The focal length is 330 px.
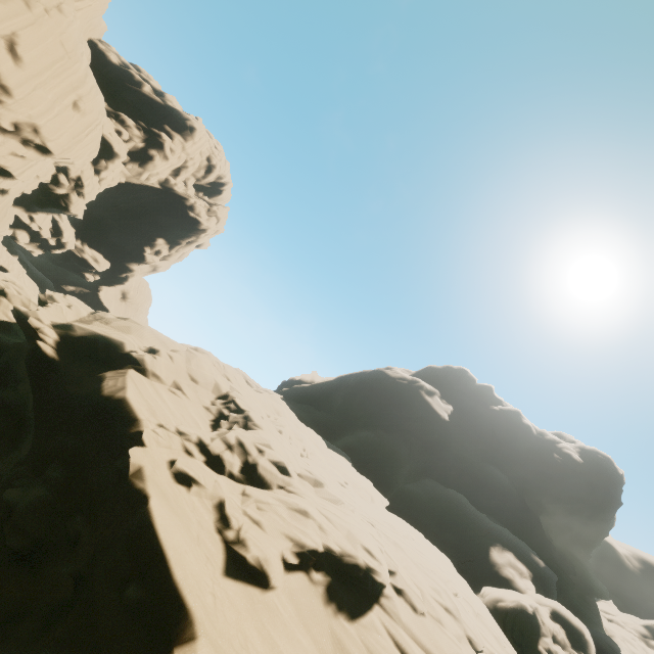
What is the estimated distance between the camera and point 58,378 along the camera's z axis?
12609 millimetres

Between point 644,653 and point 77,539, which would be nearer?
point 77,539

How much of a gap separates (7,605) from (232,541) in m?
4.83

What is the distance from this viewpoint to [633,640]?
45.7 meters

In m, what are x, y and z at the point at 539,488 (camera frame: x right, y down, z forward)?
(28.21, 21.55, 43.50)

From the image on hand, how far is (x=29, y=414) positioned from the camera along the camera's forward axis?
1305cm

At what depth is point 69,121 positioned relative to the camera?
30312 millimetres

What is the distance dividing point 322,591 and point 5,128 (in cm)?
3897

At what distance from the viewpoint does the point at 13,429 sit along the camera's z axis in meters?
12.7

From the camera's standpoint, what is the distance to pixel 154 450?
10.5 m

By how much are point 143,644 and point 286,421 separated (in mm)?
15670

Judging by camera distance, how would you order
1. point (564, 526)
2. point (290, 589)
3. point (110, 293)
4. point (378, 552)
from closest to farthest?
point (290, 589), point (378, 552), point (564, 526), point (110, 293)

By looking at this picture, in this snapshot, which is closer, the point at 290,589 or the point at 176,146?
the point at 290,589

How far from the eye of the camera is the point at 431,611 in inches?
448

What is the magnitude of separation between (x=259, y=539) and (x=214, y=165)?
62.9 meters

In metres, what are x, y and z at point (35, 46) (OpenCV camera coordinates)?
(-23.11, -22.22, 25.91)

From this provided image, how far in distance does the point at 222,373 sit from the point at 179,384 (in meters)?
4.86

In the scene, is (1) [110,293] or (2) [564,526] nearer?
(2) [564,526]

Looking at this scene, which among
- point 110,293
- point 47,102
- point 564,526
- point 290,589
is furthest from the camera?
point 110,293

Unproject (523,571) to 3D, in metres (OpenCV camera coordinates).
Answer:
(16.97, 21.11, 28.20)

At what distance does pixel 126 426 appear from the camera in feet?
36.2

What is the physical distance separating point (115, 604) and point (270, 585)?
3.54 meters

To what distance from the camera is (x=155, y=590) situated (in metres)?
6.82
